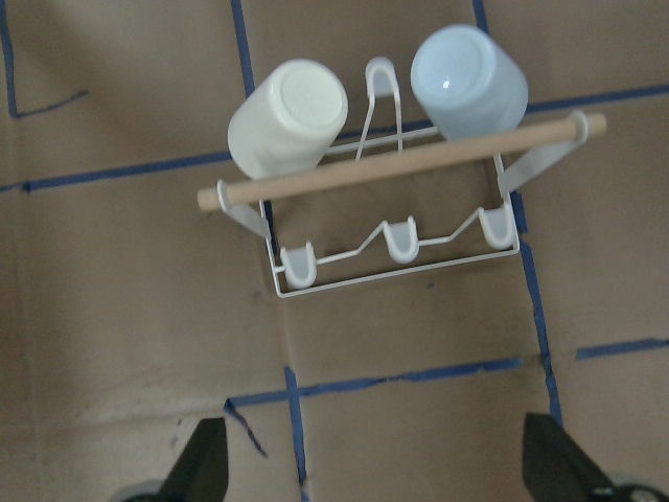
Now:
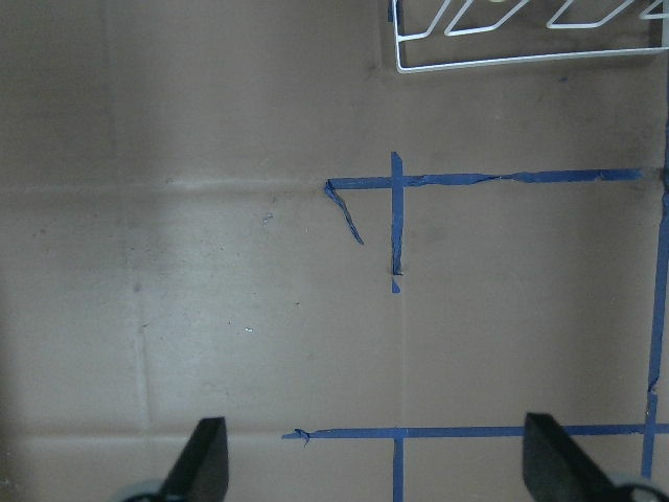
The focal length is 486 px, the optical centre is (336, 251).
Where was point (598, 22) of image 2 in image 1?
[450, 236]
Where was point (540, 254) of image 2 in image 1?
[439, 449]
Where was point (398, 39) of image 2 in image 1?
[275, 271]
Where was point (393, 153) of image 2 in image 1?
[286, 367]
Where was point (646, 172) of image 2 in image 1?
[524, 359]
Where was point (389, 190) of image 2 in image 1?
[286, 403]
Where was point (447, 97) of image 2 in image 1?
[329, 312]
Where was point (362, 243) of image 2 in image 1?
[266, 456]
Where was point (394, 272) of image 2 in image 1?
[301, 481]
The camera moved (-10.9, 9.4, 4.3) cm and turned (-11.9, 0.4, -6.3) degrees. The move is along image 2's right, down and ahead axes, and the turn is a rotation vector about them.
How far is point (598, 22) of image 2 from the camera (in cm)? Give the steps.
Same point in image 1: (450, 236)
Lens distortion: small
Without the rotation = (450, 236) rotated by (11.9, -0.4, 6.3) degrees = (456, 146)
Disparity in x = 456 - 598 = -142 px
Pixels from centre = 456 - 336 = 120 px
Depth = (focal length * move right - pixels from centre * move ahead) / disparity = (486 * (-10.9) - 120 * 4.3) / (-142) = (-5297.4 - 516) / (-142) = -5813.4 / (-142) = 40.9 cm
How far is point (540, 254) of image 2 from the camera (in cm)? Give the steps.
Same point in image 1: (439, 449)
Lens distortion: small
Without the rotation = (439, 449) rotated by (11.9, -0.4, 6.3) degrees = (414, 348)
Disparity in x = 414 - 540 = -126 px
Pixels from centre = 414 - 336 = 78 px
Depth = (focal length * move right - pixels from centre * move ahead) / disparity = (486 * (-10.9) - 78 * 4.3) / (-126) = (-5297.4 - 335.4) / (-126) = -5632.8 / (-126) = 44.7 cm
